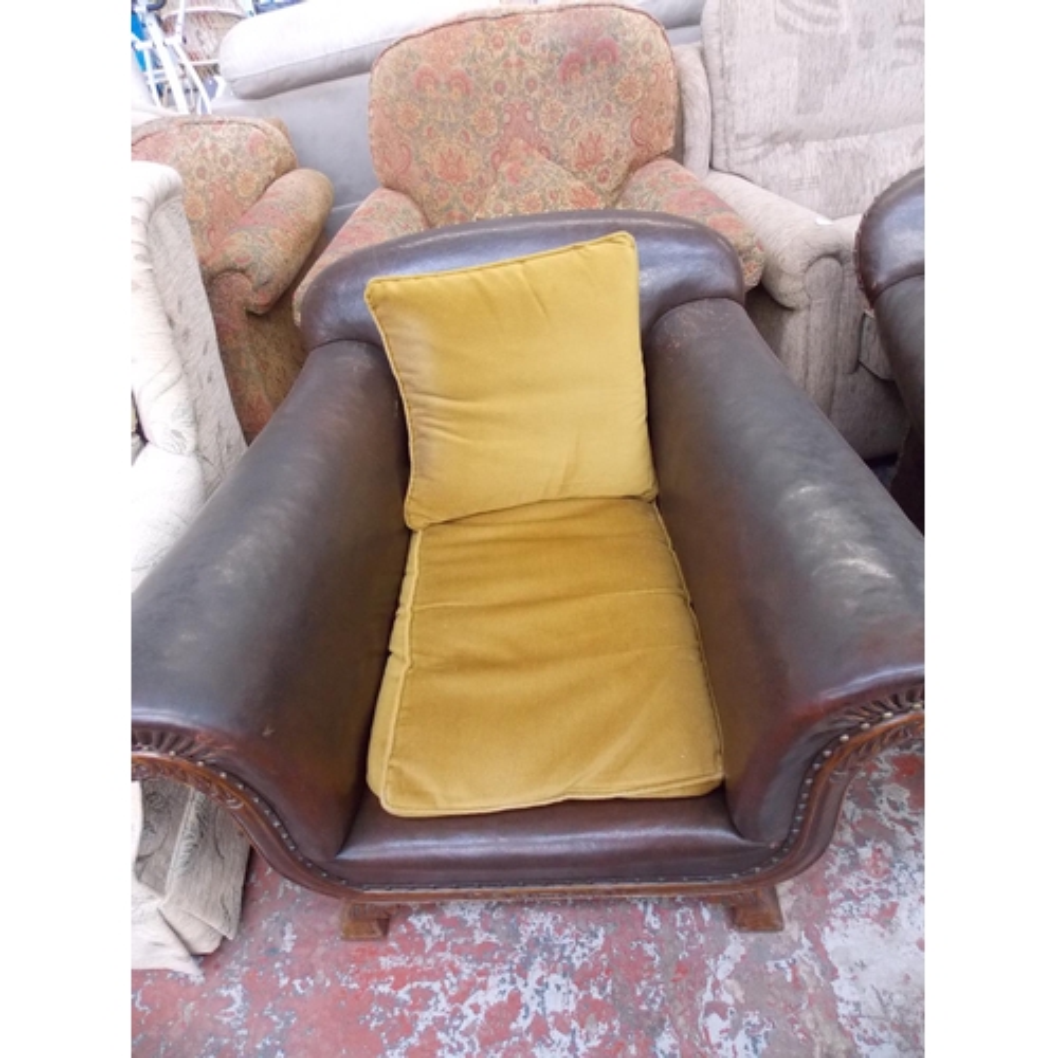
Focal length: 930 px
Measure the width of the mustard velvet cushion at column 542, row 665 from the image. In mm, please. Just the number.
459

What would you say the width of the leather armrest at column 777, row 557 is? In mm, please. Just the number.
266

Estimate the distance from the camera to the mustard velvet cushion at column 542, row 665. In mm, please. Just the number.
1273

